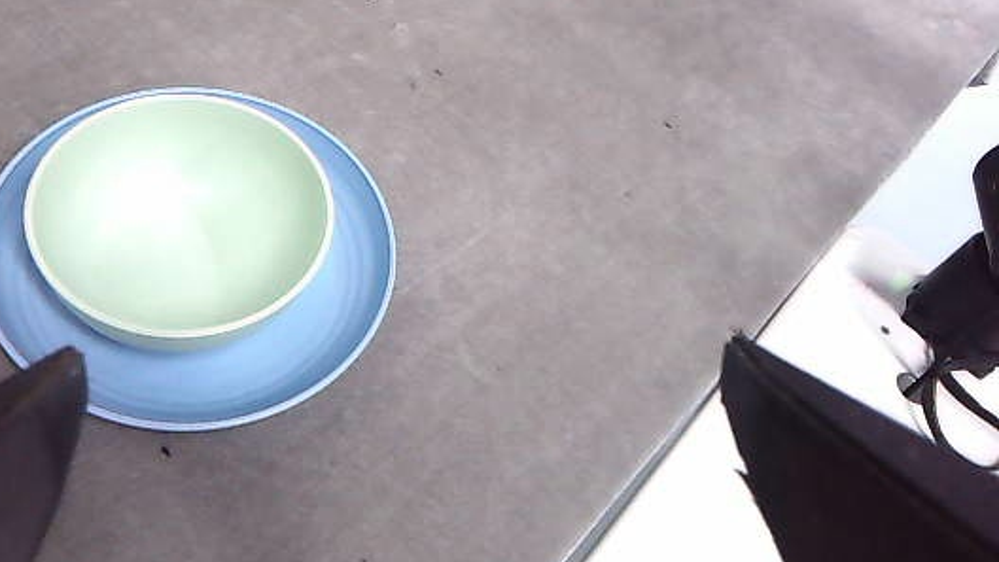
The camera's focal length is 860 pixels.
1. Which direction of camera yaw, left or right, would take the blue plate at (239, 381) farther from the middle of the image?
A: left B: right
B
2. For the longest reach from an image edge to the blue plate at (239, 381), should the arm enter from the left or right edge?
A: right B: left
A
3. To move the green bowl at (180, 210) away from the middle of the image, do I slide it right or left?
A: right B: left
B
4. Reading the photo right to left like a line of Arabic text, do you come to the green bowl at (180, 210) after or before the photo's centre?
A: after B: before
A
